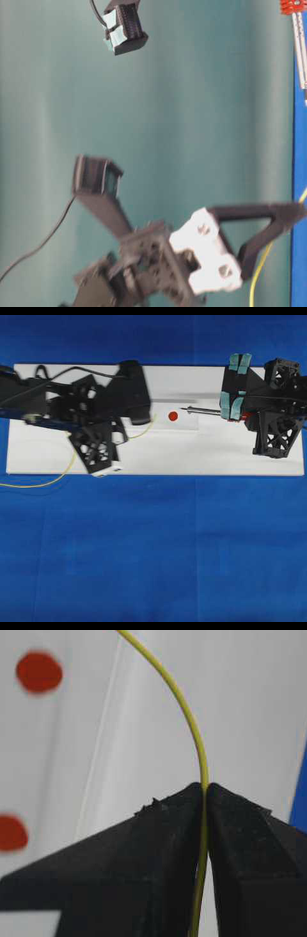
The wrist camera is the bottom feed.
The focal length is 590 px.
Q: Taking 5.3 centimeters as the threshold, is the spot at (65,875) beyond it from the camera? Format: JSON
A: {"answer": true}
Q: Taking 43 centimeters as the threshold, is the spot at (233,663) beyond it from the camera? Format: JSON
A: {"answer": false}
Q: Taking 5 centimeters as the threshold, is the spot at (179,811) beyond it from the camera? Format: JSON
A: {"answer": true}
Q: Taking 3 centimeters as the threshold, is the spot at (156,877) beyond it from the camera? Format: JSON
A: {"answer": true}
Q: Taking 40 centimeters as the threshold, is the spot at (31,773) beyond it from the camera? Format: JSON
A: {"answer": false}
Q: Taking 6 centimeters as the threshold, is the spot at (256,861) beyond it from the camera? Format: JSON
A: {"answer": true}
